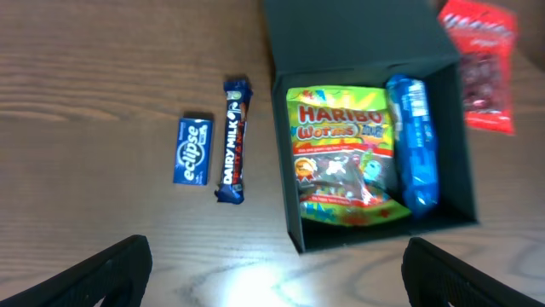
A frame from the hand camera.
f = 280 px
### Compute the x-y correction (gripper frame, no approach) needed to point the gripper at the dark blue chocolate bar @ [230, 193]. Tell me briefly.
It's 51 mm left and 110 mm down.

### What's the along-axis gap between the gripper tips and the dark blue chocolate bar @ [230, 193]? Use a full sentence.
Along the gripper's pointing direction, the dark blue chocolate bar @ [230, 193] lies ahead of the fingertips by 198 mm.

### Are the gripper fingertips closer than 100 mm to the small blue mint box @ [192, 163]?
No

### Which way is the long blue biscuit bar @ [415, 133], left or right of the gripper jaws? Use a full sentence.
To reach the long blue biscuit bar @ [415, 133], the hand has to go right.

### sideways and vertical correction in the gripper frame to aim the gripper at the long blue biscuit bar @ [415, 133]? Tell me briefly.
You'd move 166 mm right and 49 mm down.

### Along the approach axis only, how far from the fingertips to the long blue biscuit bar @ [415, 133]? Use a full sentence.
Ignoring sideways offset, the long blue biscuit bar @ [415, 133] is ahead of the fingertips along the tool axis by 231 mm.

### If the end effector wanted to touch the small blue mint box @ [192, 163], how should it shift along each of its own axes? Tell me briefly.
It's 95 mm left, 79 mm down and 212 mm forward.

